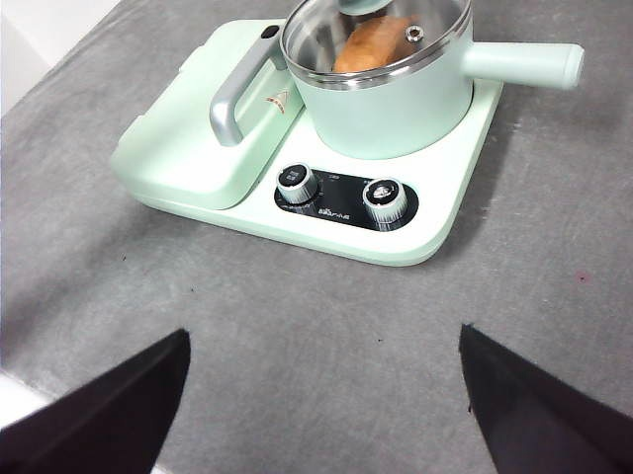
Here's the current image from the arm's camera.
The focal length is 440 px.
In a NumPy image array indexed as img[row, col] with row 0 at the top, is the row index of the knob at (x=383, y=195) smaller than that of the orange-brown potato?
no
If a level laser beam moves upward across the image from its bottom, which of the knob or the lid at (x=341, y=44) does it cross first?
the knob
